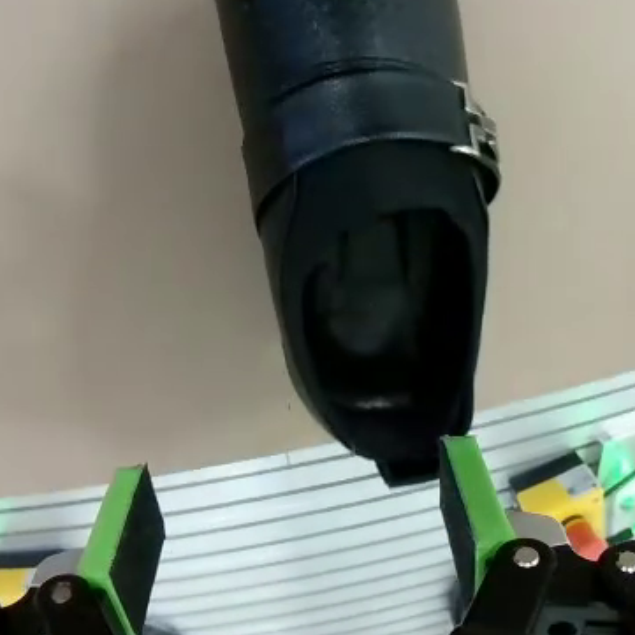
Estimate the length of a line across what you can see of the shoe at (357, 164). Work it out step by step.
Actual span ~ 7.5 cm
Edges: (248, 186), (495, 138)
Span in pixels = sqrt((495 - 248)**2 + (186 - 138)**2) = 252 px
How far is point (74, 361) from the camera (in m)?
0.28
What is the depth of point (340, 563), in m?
0.59
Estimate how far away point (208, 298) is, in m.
0.28
